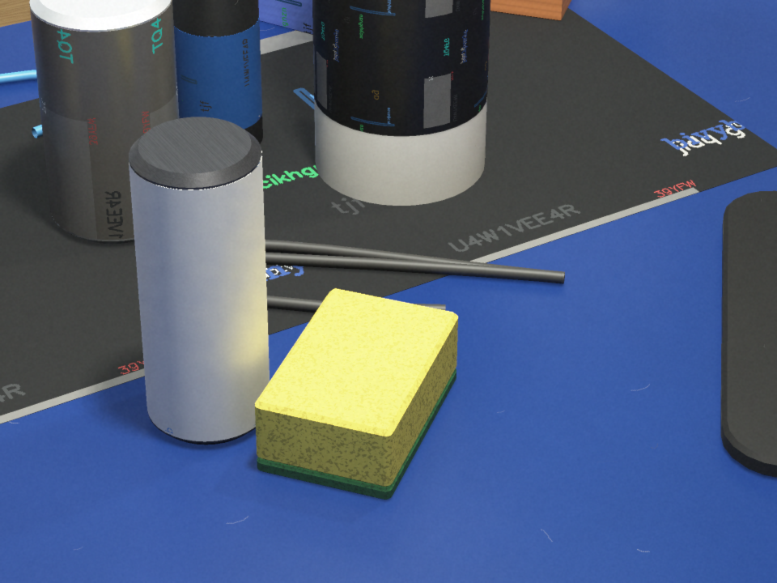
Prompt: Camera-to-can at pixel (x=201, y=277) range? Reply in plain English.
Response: The can at pixel (x=201, y=277) lies at roughly 836 millimeters from the camera.

Prompt: Which of these two is further from the camera: the sponge at pixel (x=357, y=393), the surface at (x=769, y=202)? Reply in plain English.
Response: When the sponge at pixel (x=357, y=393) and the surface at (x=769, y=202) are compared by camera distance, the farther is the surface at (x=769, y=202).

Prompt: What distance is there between the sponge at pixel (x=357, y=393) and the surface at (x=392, y=10)? Reply in plain English.
Response: The distance from the sponge at pixel (x=357, y=393) to the surface at (x=392, y=10) is 218 millimeters.

Prompt: What distance separates the surface at (x=392, y=10) from the camera? Reply in plain English.
Response: The camera sees the surface at (x=392, y=10) at a depth of 988 millimeters.

Prompt: camera to the surface at (x=269, y=467) distance pls
Reply in plain English.
Response: The camera is separated from the surface at (x=269, y=467) by 870 millimeters.

